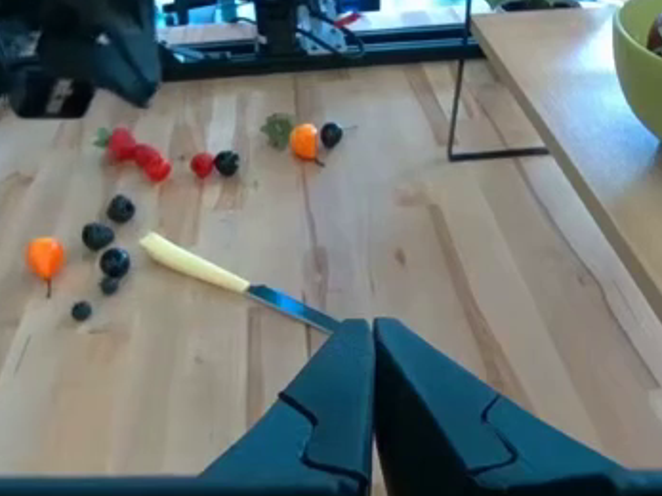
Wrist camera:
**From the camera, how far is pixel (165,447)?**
387 millimeters

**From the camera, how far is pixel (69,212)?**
574 millimeters

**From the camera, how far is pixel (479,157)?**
626 millimeters

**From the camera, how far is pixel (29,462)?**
380 millimeters

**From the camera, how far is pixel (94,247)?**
528 millimeters

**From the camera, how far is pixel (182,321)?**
468 millimeters

